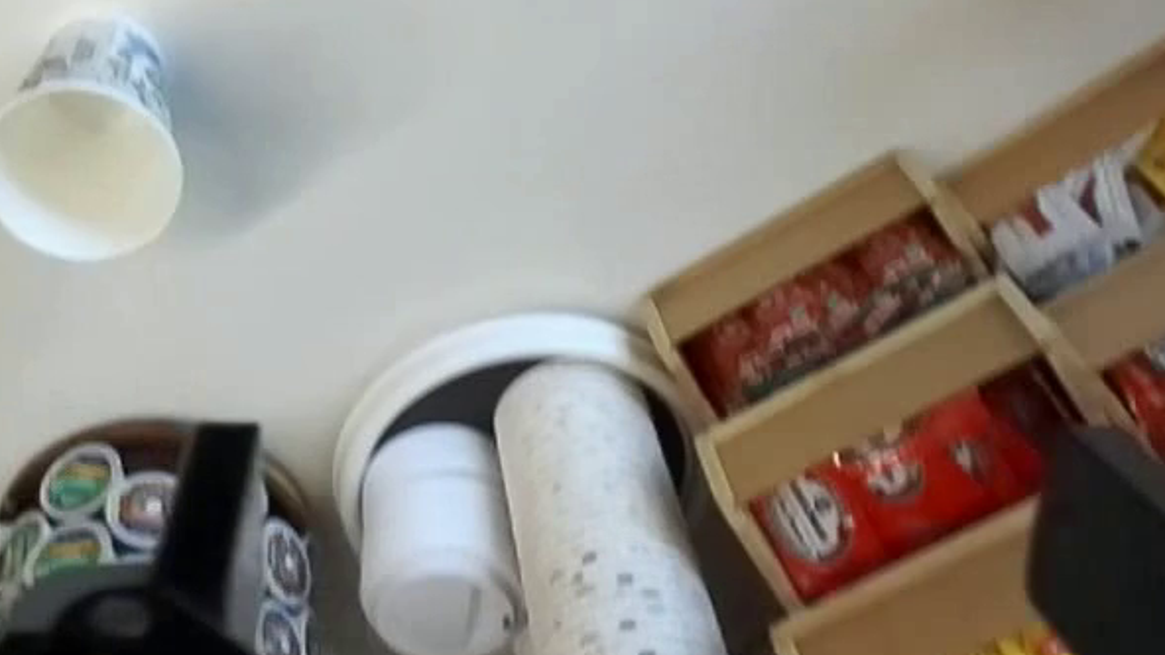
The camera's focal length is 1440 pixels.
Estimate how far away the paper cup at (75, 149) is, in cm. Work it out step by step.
Physical span ≈ 10.7 cm
Endpoints: (55, 35), (96, 259)
Apparent span = √((96 − 55)² + (259 − 35)²) = 228 px
Distance from the camera = focal length × physical span / apparent span = 1440 × 10.7 / 228 = 67.6 cm
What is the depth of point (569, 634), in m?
0.668
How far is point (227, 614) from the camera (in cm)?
13.0
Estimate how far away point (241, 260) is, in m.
0.789
